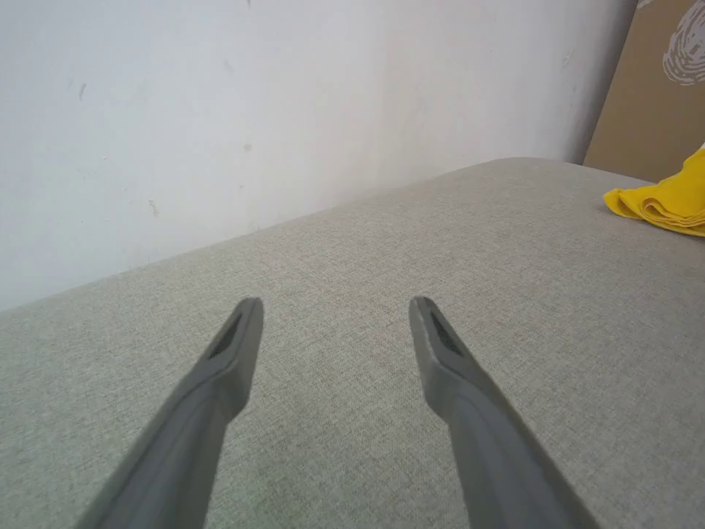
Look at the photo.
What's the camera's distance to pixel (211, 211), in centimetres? 45.1cm
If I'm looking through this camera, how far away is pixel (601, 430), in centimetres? 15.4cm
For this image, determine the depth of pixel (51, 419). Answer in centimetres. 16.7cm
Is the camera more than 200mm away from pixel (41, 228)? yes
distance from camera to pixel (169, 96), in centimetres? 36.9cm
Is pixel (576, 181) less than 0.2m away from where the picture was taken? no
